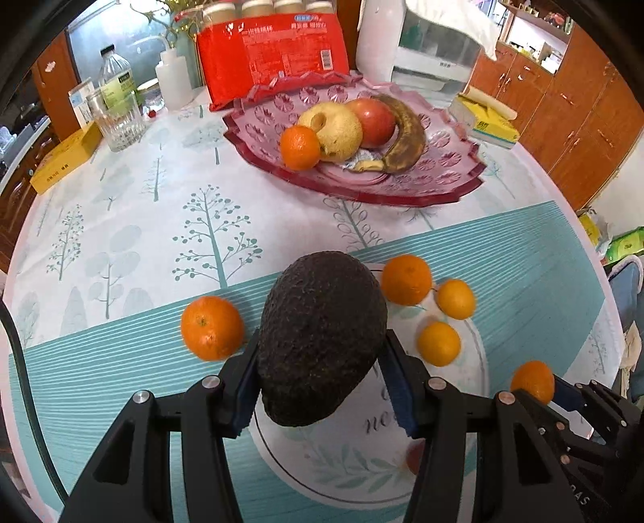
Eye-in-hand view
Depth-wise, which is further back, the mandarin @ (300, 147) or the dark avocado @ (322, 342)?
The mandarin.
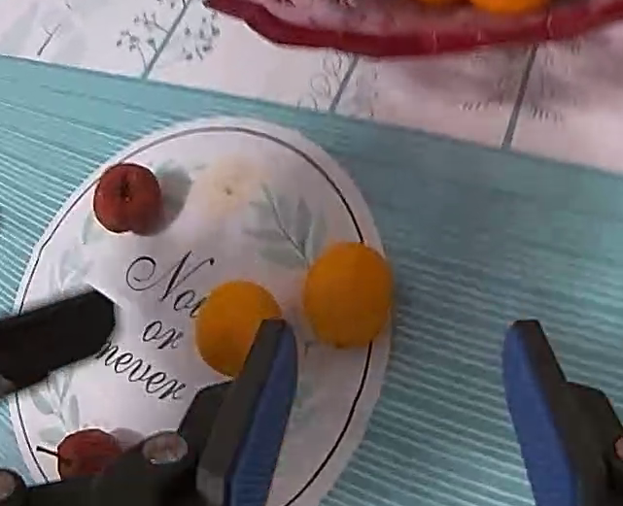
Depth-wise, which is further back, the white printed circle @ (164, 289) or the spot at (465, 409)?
The white printed circle @ (164, 289).
